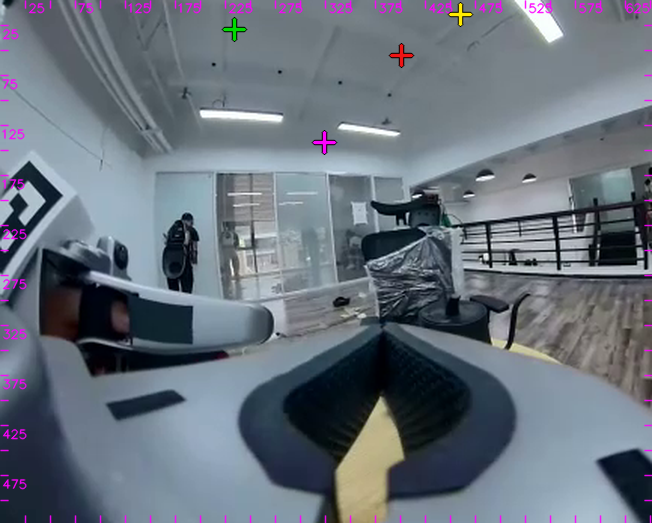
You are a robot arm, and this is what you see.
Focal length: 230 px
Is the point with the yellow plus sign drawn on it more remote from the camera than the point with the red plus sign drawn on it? nope
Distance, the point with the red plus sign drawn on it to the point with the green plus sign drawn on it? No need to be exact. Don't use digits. nine feet
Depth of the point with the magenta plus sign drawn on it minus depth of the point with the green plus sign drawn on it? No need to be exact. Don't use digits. eight feet
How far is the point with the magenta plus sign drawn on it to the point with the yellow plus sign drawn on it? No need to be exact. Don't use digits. twelve feet
